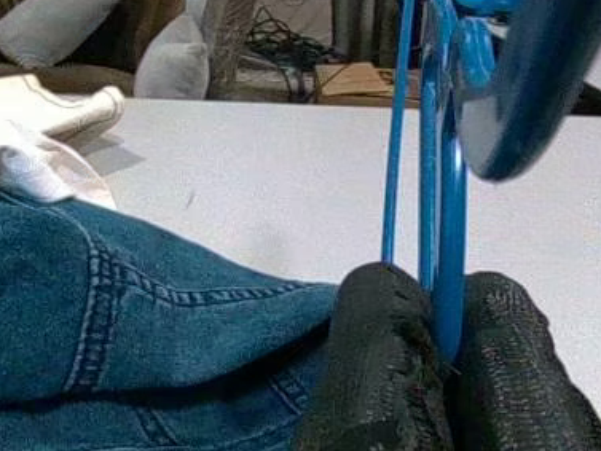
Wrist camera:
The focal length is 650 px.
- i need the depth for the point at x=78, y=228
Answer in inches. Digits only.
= 9.0
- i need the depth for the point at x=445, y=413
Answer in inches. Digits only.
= 2.7
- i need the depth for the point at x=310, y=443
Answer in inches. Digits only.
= 2.4
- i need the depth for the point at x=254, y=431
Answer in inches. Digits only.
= 9.8
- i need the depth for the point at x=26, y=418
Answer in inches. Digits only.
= 8.8
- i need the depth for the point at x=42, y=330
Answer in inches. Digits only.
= 8.6
